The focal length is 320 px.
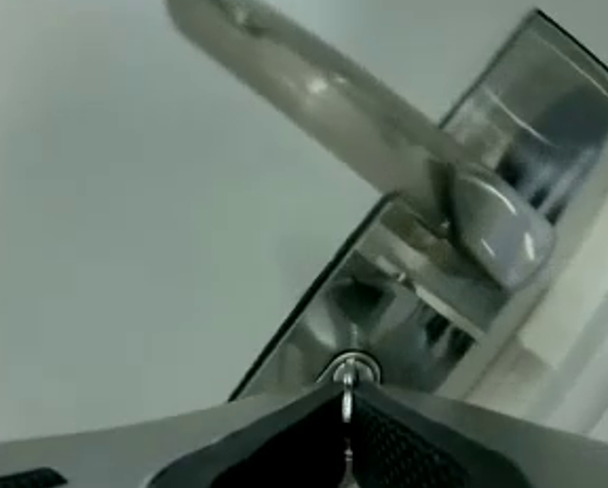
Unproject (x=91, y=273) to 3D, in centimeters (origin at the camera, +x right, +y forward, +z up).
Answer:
(-11.4, 15.9, -1.6)

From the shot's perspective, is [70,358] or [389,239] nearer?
[389,239]

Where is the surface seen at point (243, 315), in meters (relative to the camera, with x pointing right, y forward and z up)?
(-0.028, 0.144, -0.033)

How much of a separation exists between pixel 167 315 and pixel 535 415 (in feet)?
0.540

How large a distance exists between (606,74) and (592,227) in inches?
3.29

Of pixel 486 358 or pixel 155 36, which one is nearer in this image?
pixel 486 358

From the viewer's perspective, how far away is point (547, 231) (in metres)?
0.068

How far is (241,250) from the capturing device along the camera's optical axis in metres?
0.144

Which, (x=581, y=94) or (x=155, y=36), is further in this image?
(x=155, y=36)

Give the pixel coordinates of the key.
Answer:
[347, 381]

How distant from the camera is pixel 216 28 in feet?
0.247

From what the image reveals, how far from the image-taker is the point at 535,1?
0.117 metres

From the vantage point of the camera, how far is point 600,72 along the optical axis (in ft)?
0.353

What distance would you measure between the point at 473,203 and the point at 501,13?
0.137 metres

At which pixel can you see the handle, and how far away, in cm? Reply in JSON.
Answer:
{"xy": [324, 89], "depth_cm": 7.1}

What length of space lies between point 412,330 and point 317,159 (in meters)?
0.083

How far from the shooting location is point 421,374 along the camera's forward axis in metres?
0.120

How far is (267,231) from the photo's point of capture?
0.467ft

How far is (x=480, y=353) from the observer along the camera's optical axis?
0.399 feet
